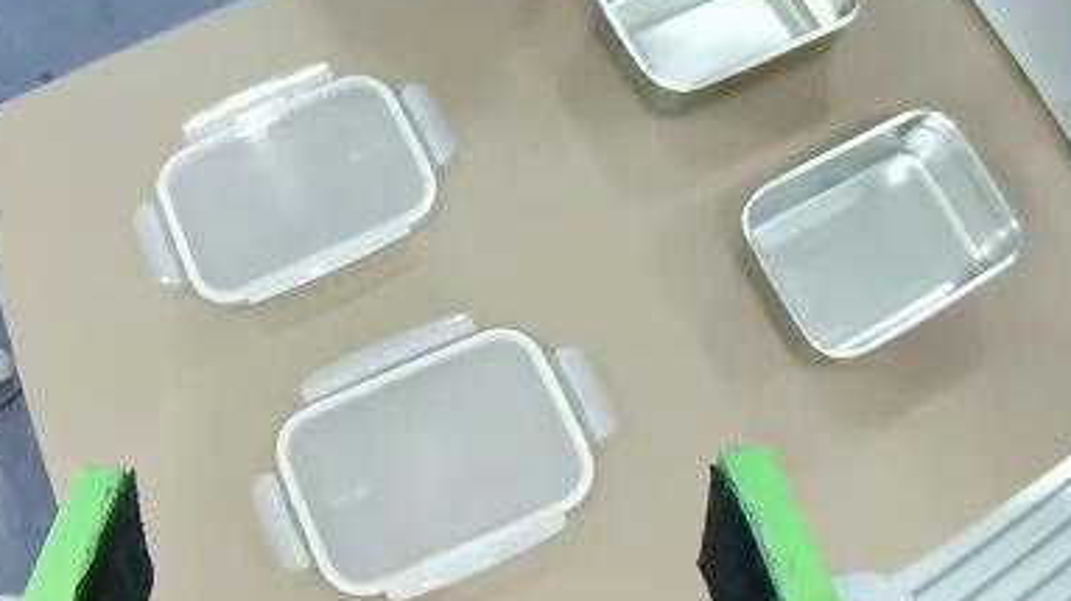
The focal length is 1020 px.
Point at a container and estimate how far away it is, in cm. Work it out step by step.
Location: (437, 454)
Edges: (267, 528), (600, 382)
Size in pixels = √((600 - 267)² + (528 - 382)²) = 364 px
Physical size ≈ 23.8 cm
Depth = focal length · physical size / size in pixels = 1020 · 23.8 / 364 = 66.7 cm
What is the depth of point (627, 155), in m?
0.719
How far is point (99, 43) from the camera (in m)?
1.849
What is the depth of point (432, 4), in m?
0.779
